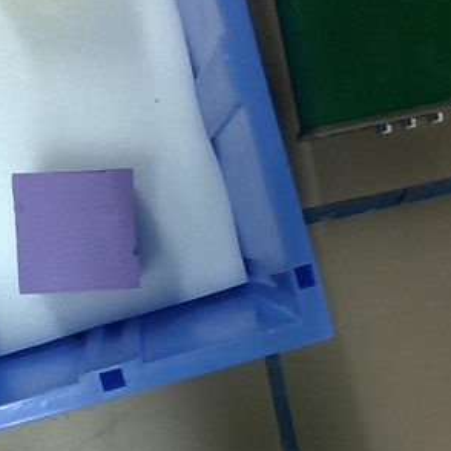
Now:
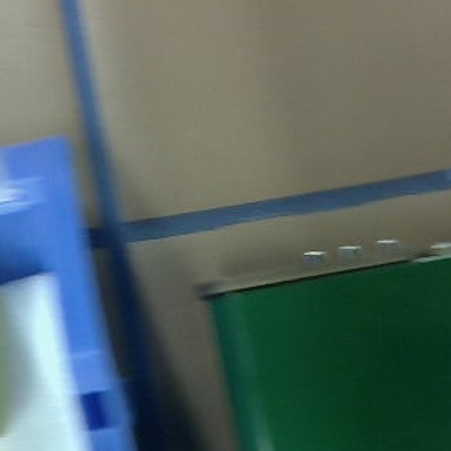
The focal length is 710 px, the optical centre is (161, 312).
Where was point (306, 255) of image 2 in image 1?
out of view
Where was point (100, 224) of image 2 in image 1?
out of view
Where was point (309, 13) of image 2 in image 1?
out of view
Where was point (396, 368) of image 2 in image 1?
out of view
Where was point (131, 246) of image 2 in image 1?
out of view
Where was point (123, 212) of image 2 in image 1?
out of view
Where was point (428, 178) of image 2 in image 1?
out of view
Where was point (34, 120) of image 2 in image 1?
out of view
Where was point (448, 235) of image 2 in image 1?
out of view
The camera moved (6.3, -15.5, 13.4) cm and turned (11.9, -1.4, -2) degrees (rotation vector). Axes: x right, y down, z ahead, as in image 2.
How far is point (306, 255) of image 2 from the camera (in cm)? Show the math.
Same point in image 1: out of view, so can't triangulate
Depth by eye ≈ 32.8 cm
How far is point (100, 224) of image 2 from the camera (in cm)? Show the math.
Same point in image 1: out of view, so can't triangulate
Depth by eye ≈ 32.9 cm
